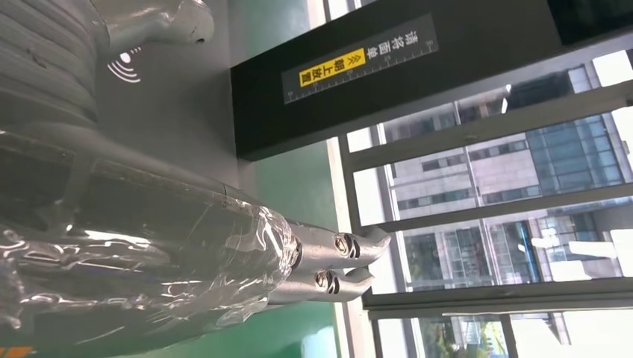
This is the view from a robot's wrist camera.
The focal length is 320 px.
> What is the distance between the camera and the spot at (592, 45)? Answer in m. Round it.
Approximately 0.31 m
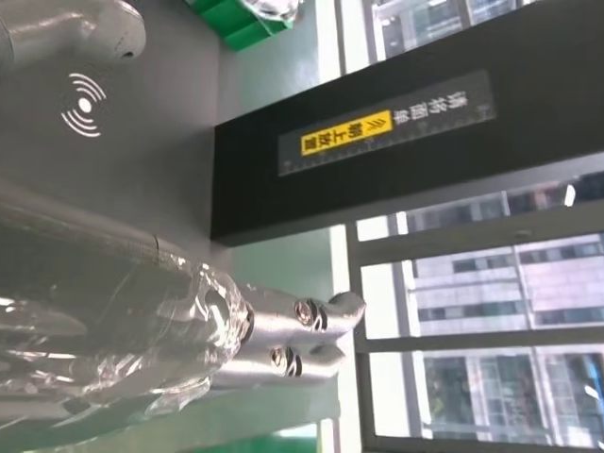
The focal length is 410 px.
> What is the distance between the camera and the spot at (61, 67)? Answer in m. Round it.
Approximately 0.32 m
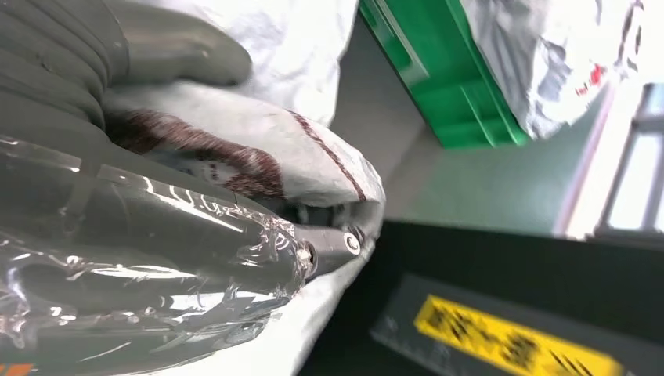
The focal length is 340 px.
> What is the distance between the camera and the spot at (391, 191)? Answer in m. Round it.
Approximately 0.36 m
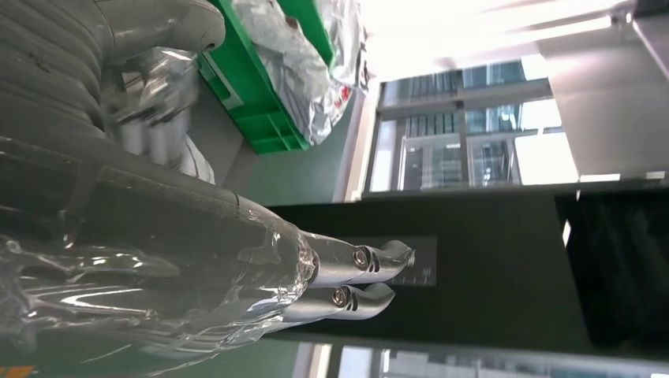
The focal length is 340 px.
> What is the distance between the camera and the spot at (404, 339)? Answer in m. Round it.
Approximately 0.28 m
